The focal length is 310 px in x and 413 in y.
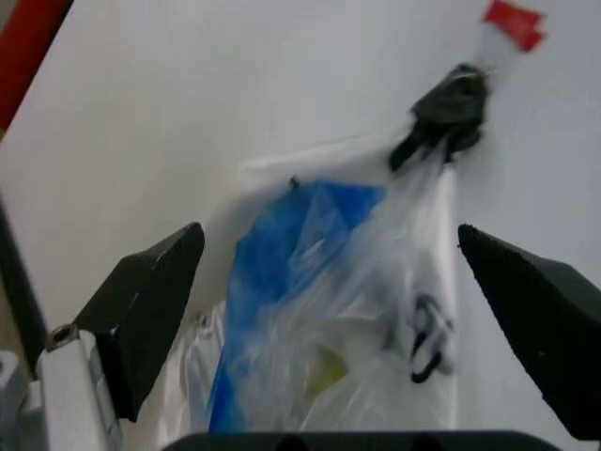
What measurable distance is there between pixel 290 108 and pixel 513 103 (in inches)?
9.69

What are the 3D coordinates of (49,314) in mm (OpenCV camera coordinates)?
(-424, 109, 515)

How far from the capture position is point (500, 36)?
12.41 inches

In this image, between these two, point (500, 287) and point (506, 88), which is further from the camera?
point (506, 88)

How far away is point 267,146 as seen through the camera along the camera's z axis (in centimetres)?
40.3

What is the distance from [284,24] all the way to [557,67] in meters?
0.319

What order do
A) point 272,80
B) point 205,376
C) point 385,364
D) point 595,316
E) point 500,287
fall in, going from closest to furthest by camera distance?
point 595,316 → point 500,287 → point 385,364 → point 205,376 → point 272,80

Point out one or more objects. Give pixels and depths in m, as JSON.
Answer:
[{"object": "bag", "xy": [318, 282], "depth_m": 0.301}]

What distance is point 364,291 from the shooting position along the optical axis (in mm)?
290

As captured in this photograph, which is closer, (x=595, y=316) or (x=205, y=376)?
(x=595, y=316)

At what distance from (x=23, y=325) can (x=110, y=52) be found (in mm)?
404

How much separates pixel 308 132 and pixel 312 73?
0.063 m

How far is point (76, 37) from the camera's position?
2.080 feet

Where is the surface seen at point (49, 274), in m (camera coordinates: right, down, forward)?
(-0.440, 0.061, 0.534)

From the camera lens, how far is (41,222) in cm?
57.0

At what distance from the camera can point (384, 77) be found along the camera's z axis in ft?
1.170

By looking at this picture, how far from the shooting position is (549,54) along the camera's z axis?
0.967 feet

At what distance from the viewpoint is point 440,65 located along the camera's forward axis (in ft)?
1.095
